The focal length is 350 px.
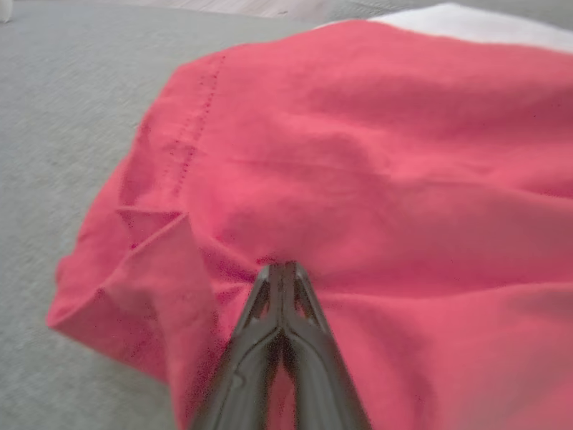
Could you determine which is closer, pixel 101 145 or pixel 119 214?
pixel 119 214

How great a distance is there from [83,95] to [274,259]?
17.0 centimetres

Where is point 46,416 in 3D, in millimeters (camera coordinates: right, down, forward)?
(-68, 57, 92)

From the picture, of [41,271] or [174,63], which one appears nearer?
[41,271]

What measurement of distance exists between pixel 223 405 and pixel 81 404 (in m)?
0.061

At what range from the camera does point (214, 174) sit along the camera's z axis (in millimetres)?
110

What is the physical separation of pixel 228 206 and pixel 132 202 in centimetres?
3.1

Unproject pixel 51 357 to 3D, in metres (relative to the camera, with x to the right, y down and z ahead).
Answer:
(-0.072, 0.044, 0.102)

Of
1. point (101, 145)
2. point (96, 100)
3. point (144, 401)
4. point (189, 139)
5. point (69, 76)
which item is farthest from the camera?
point (69, 76)

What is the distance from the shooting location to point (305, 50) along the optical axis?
123 mm

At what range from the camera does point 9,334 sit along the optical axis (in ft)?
0.353

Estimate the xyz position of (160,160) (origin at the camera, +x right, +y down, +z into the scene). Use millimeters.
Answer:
(-40, -17, 113)

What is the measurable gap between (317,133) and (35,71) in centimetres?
21.8

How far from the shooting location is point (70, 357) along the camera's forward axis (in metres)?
0.101

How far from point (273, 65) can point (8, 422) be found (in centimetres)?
13.6

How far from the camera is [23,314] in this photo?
11.2cm

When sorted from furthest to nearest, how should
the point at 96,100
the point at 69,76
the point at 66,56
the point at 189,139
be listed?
the point at 66,56 > the point at 69,76 > the point at 96,100 > the point at 189,139

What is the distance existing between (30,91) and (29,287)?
0.490 ft

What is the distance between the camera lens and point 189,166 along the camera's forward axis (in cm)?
11.1

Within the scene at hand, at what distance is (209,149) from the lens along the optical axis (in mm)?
114

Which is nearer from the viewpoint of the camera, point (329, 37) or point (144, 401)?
point (144, 401)

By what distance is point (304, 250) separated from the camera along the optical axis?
100 mm

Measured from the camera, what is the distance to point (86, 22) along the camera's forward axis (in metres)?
0.292
